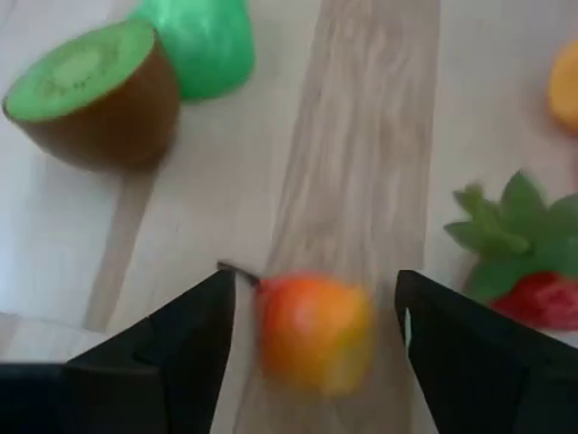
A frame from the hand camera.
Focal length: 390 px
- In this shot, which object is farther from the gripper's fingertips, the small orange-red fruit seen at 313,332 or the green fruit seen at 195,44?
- The green fruit.
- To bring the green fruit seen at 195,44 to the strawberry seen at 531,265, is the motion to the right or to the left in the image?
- Right.
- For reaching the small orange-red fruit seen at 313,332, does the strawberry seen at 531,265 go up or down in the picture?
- Down.
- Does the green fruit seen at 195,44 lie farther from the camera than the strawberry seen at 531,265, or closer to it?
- Farther.
